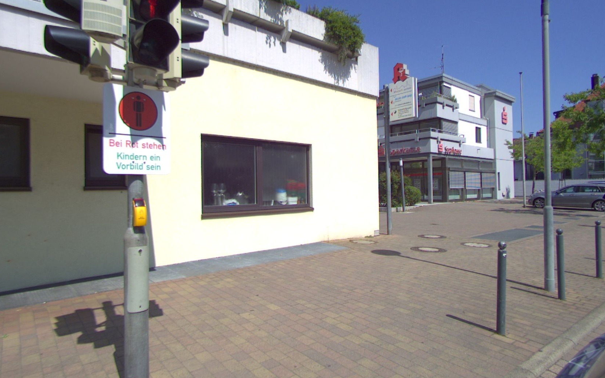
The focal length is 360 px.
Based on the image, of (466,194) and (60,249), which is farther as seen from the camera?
(466,194)

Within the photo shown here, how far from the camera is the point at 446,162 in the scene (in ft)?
88.7

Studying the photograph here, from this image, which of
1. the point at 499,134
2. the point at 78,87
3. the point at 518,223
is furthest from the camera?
the point at 499,134

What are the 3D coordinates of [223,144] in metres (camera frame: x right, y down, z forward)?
(-1.60, -0.87, 7.26)

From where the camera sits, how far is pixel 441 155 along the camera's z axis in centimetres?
2634

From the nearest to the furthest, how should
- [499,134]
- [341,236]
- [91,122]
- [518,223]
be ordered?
[91,122], [341,236], [518,223], [499,134]

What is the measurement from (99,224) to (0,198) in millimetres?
1300

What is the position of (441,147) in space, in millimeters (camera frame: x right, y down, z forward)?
(9848, -2883, 26076)

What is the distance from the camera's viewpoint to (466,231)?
11.5 m

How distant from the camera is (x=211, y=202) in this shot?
7.21m

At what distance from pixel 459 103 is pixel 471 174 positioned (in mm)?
5477

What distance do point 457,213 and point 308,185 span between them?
12194 mm

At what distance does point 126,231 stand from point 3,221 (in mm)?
1602

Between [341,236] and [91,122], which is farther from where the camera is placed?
[341,236]

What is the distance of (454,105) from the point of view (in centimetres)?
2860

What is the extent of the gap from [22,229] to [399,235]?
873 centimetres

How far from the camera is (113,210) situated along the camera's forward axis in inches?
228

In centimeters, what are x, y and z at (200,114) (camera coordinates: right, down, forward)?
(-195, -136, 685)

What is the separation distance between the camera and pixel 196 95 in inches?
266

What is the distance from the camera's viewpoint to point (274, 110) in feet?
26.3

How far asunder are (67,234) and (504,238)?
10.0 meters

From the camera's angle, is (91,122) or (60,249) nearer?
(60,249)

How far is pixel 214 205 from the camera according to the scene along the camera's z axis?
23.3 feet
